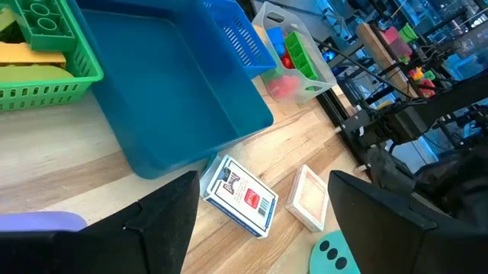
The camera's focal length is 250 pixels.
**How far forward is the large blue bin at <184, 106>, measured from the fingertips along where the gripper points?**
241 mm.

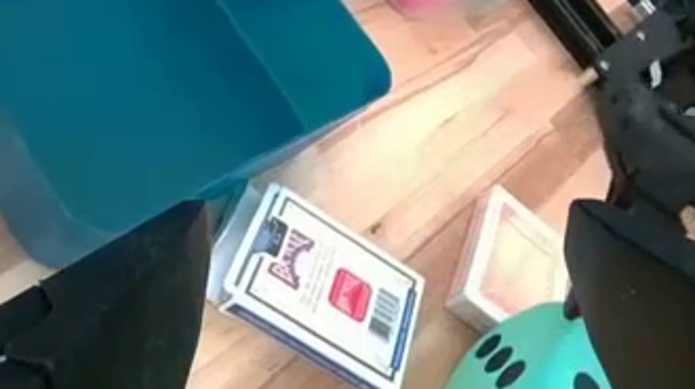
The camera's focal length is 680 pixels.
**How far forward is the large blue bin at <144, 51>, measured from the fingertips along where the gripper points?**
252 mm.

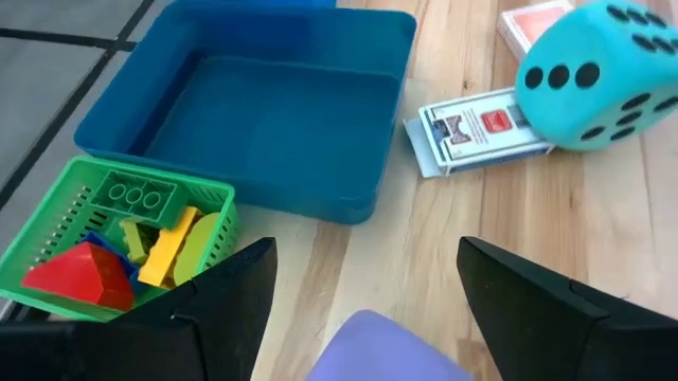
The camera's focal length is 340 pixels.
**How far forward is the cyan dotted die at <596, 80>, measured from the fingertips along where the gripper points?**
137 mm.

